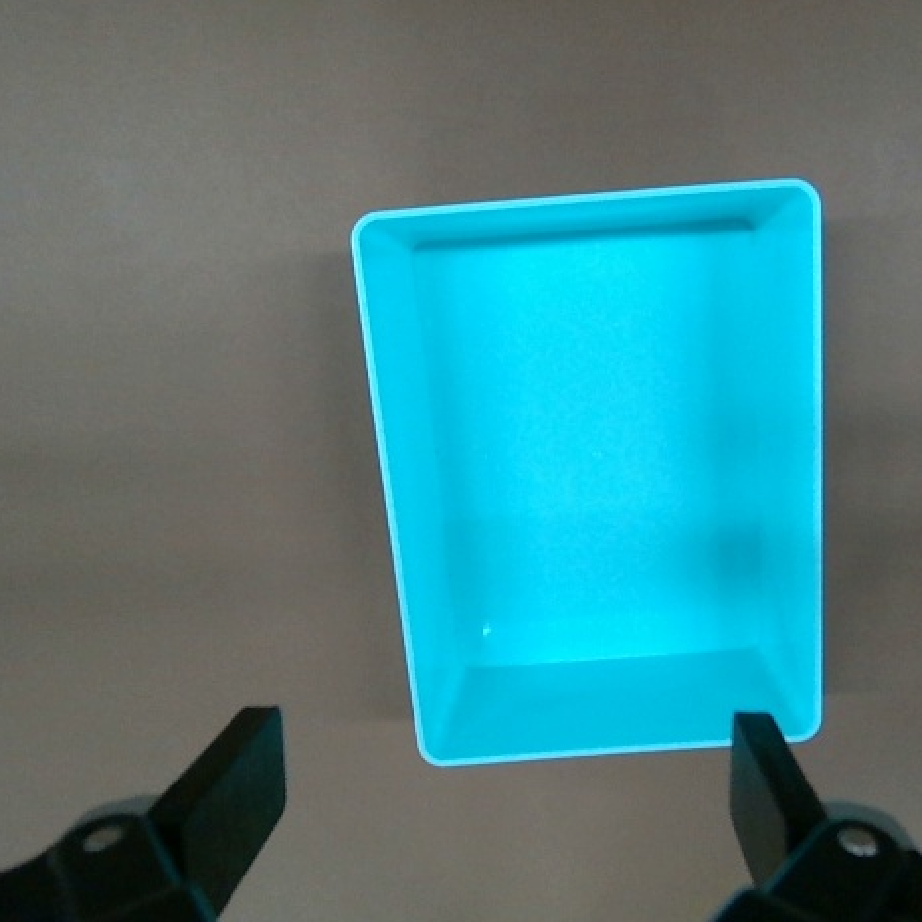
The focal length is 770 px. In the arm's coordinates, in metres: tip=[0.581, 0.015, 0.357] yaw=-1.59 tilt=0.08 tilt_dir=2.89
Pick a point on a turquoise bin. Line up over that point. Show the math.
Turquoise bin: at (592, 363)
Where the gripper would land: (550, 456)
Error right in the image ~ 0.025 m
Error up in the image ~ 0.054 m
Image right, in the arm's axes = (cos(yaw), sin(yaw)) = (cos(-1.59), sin(-1.59)) = (-0.019, -1.000)
Image up, in the arm's axes = (-sin(yaw), cos(yaw)) = (1.000, -0.019)
Move = error right * image right + error up * image up = 0.025 * (-0.019, -1.000) + 0.054 * (1.000, -0.019) = (0.054, -0.026) m
Target = tip + move = (0.581, 0.015) + (0.054, -0.026) = (0.635, -0.011) m
Distance to move = sqrt(0.054**2 + (-0.026)**2) = 0.060 m
Lined up before moving (within 0.02 m)? 0.060 >= 0.02, so no
